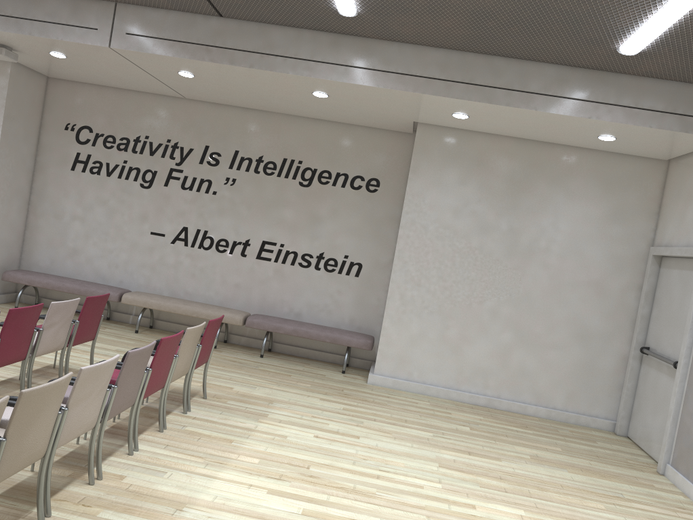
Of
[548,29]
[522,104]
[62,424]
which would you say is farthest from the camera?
[522,104]

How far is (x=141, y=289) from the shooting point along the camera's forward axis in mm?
9203

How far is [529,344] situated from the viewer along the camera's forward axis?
781 centimetres

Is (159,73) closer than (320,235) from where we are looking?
Yes

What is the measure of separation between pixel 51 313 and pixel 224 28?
349cm

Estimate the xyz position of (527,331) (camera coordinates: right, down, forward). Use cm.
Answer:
(235, 92, 781)

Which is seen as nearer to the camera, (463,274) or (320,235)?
(463,274)

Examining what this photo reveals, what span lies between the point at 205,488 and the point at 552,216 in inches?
217

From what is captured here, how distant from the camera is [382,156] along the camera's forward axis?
879 centimetres

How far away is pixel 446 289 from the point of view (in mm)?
7898

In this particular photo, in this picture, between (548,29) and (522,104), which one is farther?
(522,104)

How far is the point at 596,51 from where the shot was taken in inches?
223

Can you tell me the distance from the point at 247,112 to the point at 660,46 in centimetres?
562

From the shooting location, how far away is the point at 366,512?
13.9 ft

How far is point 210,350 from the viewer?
604 centimetres

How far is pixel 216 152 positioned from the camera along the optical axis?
9034 mm

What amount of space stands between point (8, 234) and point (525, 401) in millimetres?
7802

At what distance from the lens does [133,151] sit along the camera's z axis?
916cm

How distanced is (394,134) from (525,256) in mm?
2603

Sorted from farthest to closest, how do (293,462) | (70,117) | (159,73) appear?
1. (70,117)
2. (159,73)
3. (293,462)

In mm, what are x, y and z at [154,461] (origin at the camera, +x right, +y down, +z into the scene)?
(-1424, 1497, 4468)

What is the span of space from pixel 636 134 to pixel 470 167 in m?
2.01

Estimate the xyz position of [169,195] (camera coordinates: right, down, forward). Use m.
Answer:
(-2.69, -0.98, 9.12)
